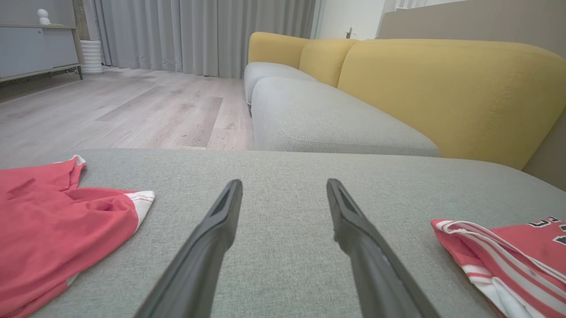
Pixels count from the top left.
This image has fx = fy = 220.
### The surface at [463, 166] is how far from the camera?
459mm.

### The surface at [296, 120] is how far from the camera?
672mm.

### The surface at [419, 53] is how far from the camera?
877mm.

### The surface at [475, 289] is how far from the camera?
187mm.

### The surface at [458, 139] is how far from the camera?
691mm.

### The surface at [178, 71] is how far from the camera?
3223mm.

